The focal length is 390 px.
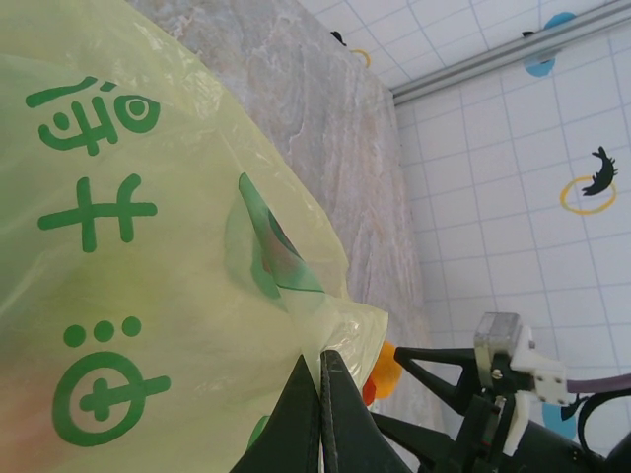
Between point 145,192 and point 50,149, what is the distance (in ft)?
0.146

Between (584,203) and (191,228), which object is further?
(584,203)

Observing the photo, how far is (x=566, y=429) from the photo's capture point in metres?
0.653

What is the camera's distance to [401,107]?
840 mm

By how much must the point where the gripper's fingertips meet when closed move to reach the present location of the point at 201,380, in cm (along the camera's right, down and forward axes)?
(-5.7, 3.7, 9.4)

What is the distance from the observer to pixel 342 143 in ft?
1.790

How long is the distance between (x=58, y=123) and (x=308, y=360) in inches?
6.77

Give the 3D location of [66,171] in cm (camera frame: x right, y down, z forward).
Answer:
(-11.5, -3.1, 17.7)

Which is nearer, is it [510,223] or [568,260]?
[568,260]

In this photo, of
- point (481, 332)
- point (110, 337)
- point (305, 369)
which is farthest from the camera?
point (481, 332)

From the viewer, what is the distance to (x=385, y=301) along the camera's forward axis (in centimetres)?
57.6

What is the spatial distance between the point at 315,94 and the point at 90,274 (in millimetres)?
403

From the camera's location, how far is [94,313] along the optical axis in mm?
173

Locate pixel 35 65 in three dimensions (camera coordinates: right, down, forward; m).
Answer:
(-0.134, -0.083, 0.184)

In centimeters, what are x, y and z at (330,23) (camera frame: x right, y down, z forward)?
(2.6, -33.7, 60.1)

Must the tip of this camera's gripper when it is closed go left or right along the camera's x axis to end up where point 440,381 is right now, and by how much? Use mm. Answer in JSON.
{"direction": "right", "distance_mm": 113}

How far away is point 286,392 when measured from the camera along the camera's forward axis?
0.236 feet

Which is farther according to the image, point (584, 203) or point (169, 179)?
point (584, 203)

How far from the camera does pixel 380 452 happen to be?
0.178 feet

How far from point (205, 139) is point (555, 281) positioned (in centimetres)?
68.2

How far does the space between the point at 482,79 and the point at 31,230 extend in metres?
0.807

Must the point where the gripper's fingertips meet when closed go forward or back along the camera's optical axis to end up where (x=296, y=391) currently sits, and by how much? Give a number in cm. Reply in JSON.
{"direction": "back", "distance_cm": 2.4}

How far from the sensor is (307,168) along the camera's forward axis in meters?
0.453

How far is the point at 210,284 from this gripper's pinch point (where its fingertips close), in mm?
116

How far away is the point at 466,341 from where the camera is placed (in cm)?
74.3

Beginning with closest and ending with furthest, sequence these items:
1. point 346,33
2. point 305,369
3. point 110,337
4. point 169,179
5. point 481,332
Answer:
point 305,369, point 110,337, point 169,179, point 481,332, point 346,33

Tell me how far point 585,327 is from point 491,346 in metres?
0.541
